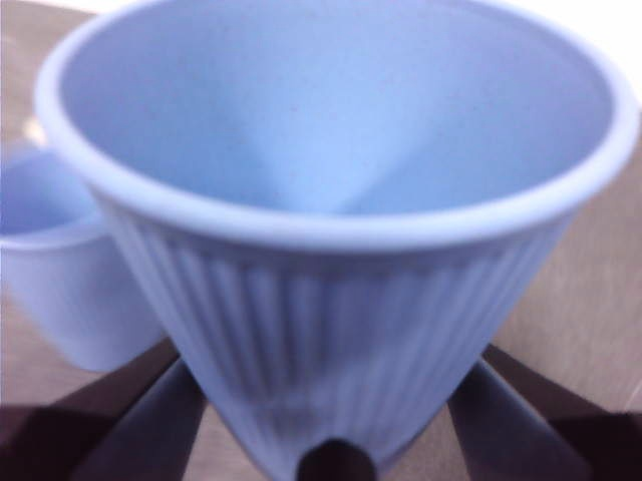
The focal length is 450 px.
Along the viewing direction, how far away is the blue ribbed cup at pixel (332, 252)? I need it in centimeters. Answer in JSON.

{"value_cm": 4.4}

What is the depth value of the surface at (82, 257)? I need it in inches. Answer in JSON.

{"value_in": 7.2}

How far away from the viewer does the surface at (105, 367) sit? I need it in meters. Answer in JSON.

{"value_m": 0.245}

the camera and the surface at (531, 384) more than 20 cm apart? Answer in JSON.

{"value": false}

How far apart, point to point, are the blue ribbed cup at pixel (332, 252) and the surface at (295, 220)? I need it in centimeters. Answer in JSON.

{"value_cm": 0.5}

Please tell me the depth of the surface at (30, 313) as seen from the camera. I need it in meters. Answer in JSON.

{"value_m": 0.213}

